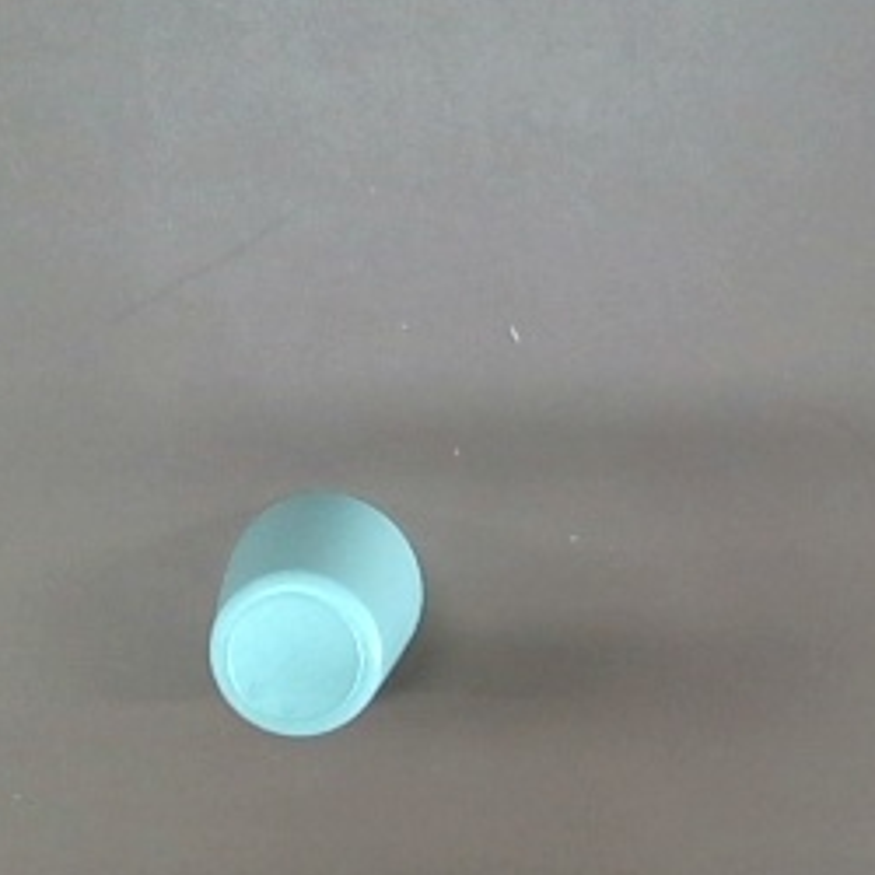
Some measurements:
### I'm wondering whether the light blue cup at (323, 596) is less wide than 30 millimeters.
no

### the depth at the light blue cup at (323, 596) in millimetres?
around 432 millimeters

